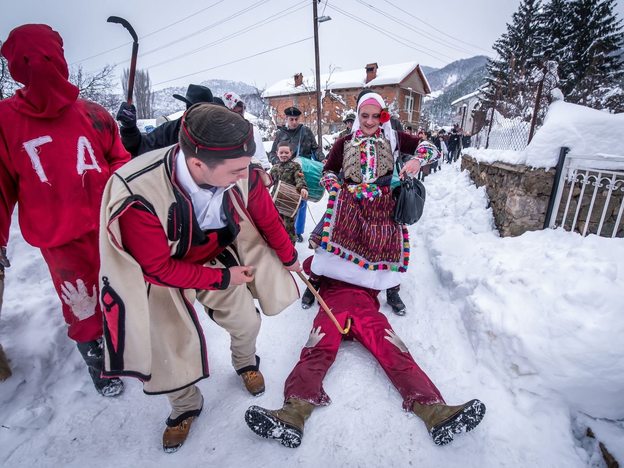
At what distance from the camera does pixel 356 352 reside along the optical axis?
7.29ft

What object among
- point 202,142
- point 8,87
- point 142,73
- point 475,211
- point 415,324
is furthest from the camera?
point 142,73

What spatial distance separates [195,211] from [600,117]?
3.52 meters

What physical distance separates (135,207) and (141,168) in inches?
7.3

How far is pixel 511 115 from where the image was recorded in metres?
8.85

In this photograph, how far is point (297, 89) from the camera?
2761cm

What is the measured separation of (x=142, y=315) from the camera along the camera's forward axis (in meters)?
1.42

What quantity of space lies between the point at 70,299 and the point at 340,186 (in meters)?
2.15

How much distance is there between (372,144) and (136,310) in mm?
2187

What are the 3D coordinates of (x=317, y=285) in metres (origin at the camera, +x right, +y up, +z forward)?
(0.07, -0.52, 2.98)

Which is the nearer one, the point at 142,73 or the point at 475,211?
the point at 475,211

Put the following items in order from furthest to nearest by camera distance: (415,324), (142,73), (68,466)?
1. (142,73)
2. (415,324)
3. (68,466)

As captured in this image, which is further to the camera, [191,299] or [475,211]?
[475,211]

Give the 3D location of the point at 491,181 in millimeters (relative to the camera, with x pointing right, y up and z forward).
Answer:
(2679, 775, 4249)

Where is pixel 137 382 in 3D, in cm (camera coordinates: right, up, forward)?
(-119, -102, 210)

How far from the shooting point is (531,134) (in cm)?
429

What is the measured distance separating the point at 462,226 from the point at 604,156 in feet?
5.88

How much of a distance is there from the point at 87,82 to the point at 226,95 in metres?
9.84

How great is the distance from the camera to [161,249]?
1353mm

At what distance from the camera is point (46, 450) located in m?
1.66

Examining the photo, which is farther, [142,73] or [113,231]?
[142,73]

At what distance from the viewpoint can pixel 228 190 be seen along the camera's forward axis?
5.42 ft

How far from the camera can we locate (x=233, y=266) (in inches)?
69.1
